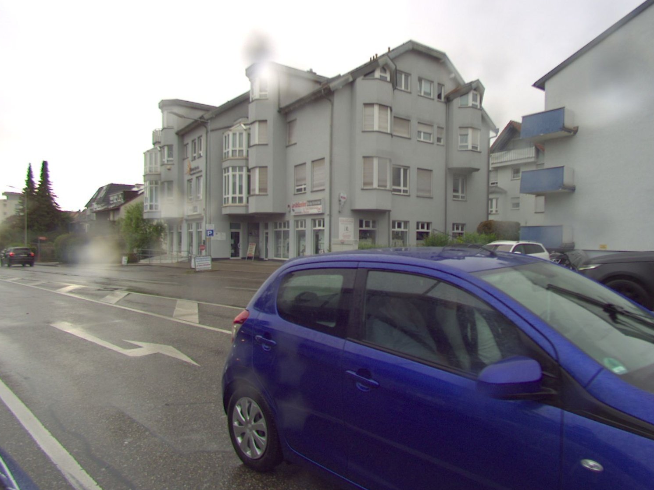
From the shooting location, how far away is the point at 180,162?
34797 mm

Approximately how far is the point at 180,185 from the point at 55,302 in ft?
78.1

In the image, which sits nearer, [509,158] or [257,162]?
[257,162]

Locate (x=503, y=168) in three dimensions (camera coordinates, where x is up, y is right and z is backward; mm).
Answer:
(7074, 16872, -40858)

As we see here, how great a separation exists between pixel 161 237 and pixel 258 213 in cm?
2128

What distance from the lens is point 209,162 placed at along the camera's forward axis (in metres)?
30.2

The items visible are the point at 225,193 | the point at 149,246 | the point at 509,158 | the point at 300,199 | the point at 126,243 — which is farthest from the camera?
the point at 126,243

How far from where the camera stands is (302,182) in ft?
85.5

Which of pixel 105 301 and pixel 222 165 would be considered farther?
pixel 222 165

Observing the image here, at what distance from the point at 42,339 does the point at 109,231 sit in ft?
154

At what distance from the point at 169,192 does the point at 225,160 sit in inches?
367

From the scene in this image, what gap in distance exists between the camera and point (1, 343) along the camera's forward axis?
7.11 m

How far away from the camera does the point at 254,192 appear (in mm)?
27353

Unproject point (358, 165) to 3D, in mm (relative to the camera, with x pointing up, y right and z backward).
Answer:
(4153, 1730, -23417)

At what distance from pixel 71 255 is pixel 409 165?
33.1m

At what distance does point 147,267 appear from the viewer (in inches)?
1218

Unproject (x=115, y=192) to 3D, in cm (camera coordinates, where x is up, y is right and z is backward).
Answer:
(857, -3541, -7546)

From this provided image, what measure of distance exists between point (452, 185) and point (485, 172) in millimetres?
3745

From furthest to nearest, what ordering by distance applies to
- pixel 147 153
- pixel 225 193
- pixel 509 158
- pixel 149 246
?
1. pixel 149 246
2. pixel 509 158
3. pixel 147 153
4. pixel 225 193

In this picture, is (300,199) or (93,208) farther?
(93,208)

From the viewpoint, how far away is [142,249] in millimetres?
43015

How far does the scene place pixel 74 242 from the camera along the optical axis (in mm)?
42078

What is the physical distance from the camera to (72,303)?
38.3 feet
